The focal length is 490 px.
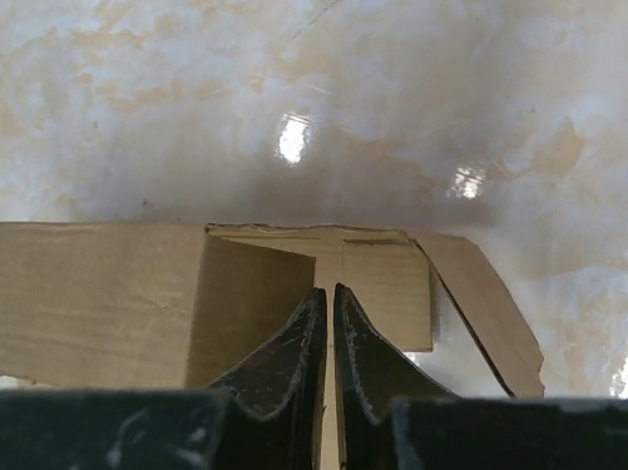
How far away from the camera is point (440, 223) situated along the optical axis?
198 mm

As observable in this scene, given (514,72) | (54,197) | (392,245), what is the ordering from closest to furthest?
(514,72) < (392,245) < (54,197)

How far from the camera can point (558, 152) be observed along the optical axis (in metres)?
0.18

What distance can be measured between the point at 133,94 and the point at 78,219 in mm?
81

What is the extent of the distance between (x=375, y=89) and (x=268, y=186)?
0.07 m

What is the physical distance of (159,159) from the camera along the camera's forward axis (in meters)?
0.26

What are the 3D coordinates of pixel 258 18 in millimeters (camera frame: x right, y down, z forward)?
(-25, -99, 224)

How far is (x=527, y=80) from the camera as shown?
17.8 centimetres

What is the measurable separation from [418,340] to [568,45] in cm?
12.8

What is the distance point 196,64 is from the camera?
0.24m

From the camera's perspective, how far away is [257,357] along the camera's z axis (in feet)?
0.30

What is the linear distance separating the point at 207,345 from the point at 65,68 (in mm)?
222

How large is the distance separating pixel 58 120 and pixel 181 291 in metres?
0.21

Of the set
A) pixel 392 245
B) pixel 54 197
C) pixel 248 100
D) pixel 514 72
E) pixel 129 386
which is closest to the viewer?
pixel 129 386

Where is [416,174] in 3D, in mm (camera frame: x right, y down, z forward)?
(42, -25, 200)

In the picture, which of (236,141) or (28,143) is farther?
(28,143)

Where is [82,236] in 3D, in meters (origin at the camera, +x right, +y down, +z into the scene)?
(-0.071, 0.000, 0.155)

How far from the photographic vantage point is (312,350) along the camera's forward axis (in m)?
0.10

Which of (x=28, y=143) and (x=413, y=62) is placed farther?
(x=28, y=143)

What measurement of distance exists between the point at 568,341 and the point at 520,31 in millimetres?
118

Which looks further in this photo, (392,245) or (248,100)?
(248,100)

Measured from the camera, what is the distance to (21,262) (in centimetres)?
16.5

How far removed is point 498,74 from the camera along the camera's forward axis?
0.18 m
